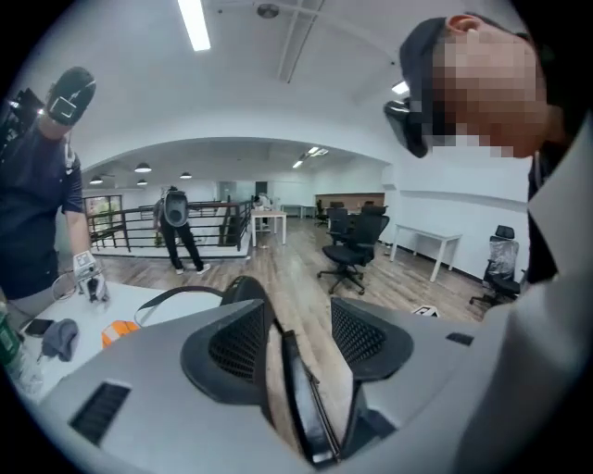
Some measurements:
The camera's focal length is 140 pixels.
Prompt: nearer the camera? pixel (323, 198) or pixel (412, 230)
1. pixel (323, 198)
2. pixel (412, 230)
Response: 2

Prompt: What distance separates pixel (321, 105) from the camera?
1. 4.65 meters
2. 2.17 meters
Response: 2

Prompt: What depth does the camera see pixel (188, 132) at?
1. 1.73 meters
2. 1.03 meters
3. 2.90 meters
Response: 1

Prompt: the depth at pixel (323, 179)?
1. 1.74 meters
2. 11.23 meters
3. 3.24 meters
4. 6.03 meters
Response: 4

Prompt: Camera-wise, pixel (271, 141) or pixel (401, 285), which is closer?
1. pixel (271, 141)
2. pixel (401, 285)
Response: 2

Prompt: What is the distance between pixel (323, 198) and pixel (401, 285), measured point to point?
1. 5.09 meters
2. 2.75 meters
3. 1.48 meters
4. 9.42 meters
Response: 1

